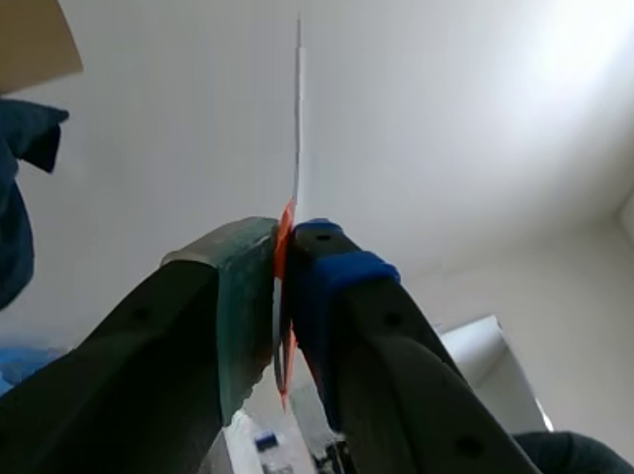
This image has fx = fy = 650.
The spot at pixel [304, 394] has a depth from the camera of 8 ft.
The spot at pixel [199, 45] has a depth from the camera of 4 ft.
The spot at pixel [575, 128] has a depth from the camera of 6 ft.
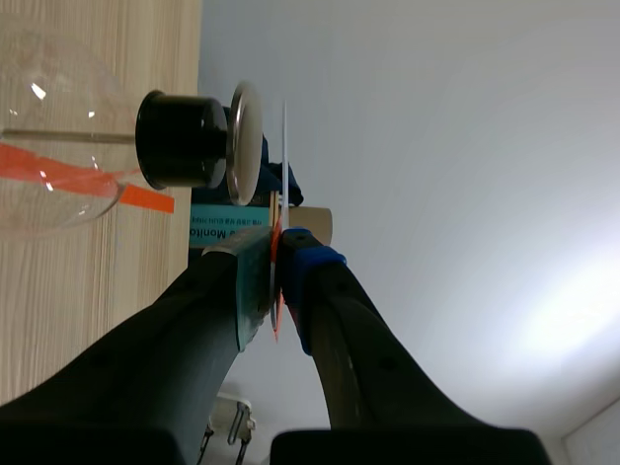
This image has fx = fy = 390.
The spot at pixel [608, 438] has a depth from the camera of 6 ft.
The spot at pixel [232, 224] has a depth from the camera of 2 ft.
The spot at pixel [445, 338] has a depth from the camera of 5 ft.
